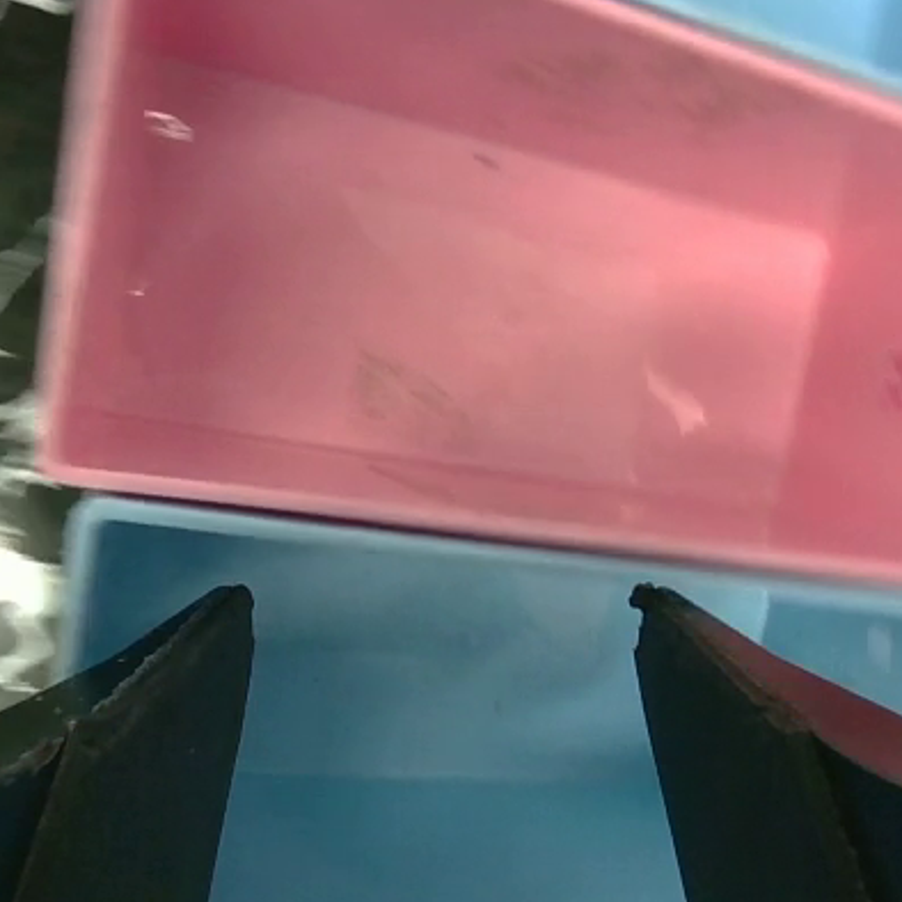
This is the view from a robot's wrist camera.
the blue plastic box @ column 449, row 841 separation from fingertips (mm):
62
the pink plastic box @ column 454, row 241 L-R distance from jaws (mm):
right 4
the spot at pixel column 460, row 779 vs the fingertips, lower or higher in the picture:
lower
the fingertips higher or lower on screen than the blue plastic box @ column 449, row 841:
higher
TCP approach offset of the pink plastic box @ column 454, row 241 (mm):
78
